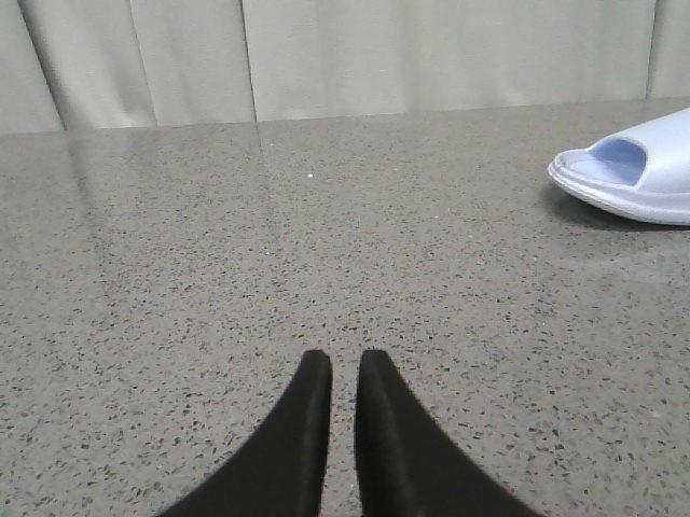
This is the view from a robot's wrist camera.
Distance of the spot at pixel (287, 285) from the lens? 29.4 cm
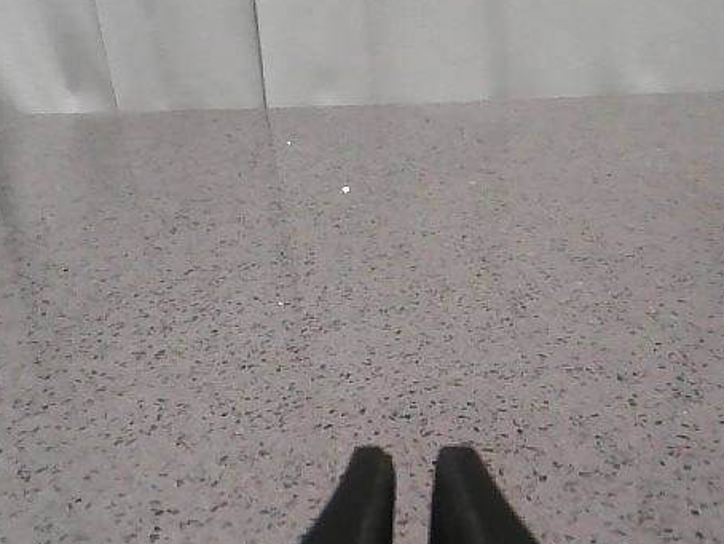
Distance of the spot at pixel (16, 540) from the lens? 22.1 cm
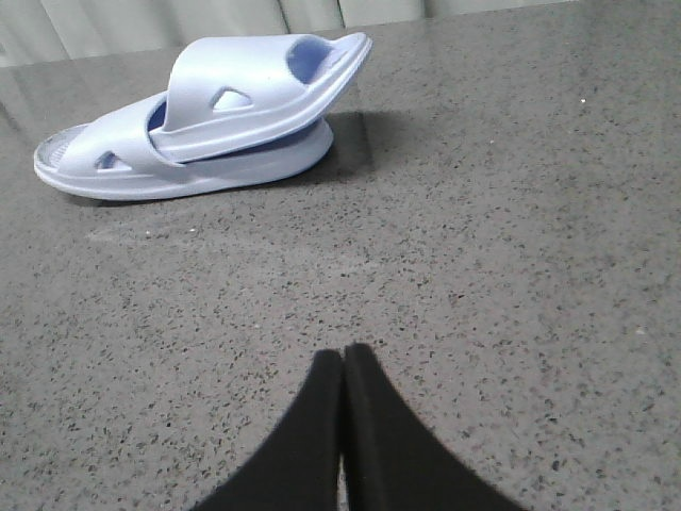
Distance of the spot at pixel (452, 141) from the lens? 37.5 cm
